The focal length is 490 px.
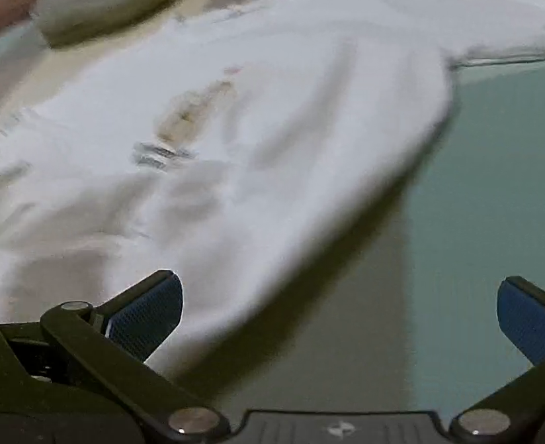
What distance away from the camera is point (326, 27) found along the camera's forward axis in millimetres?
431

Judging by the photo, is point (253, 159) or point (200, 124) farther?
point (200, 124)

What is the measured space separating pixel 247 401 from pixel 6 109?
2.037ft

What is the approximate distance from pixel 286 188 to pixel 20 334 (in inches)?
9.01

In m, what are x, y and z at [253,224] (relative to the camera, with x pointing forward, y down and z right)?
(0.289, 0.002, -0.011)

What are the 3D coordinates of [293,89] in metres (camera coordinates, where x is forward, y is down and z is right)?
(0.368, -0.101, 0.015)

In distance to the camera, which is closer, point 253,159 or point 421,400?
point 421,400

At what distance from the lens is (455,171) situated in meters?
0.273

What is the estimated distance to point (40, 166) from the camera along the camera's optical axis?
1.579 ft

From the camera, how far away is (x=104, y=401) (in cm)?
6.4

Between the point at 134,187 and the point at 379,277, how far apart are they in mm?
164

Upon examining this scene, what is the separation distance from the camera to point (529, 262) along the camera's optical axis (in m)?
0.217

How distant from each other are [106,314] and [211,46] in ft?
1.461

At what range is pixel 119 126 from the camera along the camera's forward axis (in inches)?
18.19

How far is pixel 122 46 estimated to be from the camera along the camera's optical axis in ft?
2.064

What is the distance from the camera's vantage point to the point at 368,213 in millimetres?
280

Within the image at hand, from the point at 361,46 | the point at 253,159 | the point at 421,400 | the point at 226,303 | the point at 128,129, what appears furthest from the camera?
the point at 128,129

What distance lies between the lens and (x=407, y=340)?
0.221 meters

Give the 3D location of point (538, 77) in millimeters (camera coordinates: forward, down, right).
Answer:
(292, -96, 181)

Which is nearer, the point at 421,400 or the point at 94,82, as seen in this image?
the point at 421,400

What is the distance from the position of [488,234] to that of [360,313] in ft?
0.253

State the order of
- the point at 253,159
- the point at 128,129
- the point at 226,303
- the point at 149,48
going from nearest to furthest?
1. the point at 226,303
2. the point at 253,159
3. the point at 128,129
4. the point at 149,48

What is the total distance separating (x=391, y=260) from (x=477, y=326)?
61mm
